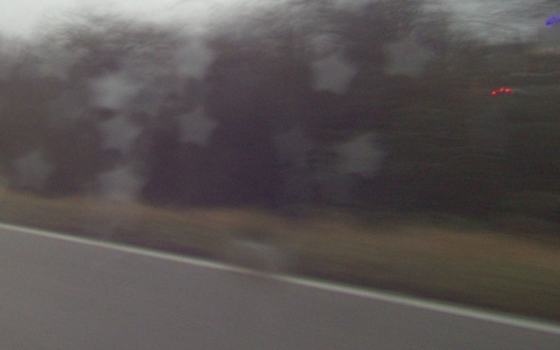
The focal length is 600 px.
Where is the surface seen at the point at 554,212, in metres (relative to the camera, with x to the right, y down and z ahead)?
(3.57, 0.44, 9.00)

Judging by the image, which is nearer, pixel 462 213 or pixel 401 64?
pixel 462 213

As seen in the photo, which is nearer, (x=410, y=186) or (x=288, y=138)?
(x=410, y=186)

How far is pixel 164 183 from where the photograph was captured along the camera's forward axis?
12.1 metres

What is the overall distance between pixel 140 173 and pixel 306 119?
3.68 metres

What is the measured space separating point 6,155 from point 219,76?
22.7 ft

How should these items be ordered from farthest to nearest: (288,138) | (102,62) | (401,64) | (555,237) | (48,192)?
(102,62) → (48,192) → (288,138) → (401,64) → (555,237)

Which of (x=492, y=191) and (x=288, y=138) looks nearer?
(x=492, y=191)

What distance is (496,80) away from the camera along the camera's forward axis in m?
9.46

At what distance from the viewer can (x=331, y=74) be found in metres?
10.8

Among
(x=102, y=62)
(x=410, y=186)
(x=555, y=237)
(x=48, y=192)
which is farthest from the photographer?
(x=102, y=62)

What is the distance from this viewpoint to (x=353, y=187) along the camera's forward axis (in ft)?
35.0

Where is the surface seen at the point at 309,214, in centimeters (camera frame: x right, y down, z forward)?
(48, 67, 1111)

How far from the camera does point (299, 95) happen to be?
1080cm

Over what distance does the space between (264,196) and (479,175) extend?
4.40 m

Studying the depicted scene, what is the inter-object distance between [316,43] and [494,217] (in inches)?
178

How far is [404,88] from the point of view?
365 inches

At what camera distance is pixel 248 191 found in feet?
43.8

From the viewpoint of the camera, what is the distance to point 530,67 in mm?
9779

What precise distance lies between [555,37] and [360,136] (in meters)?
4.31

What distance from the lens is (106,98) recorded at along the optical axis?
1359cm

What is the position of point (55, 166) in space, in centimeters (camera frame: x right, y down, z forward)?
(-554, -16, 1417)

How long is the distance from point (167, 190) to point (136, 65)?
611cm
